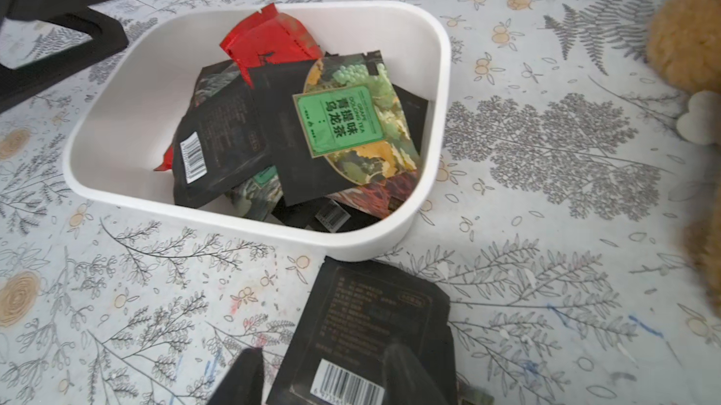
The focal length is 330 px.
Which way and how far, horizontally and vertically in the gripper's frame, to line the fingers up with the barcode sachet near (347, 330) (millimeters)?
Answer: Right 12 millimeters, down 63 millimeters
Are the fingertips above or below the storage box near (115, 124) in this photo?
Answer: Below
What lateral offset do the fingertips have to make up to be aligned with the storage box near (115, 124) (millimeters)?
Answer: Left 161 millimeters
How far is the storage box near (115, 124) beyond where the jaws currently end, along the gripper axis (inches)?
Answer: 7 inches
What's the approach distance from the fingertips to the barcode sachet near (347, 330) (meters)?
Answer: 0.06 meters
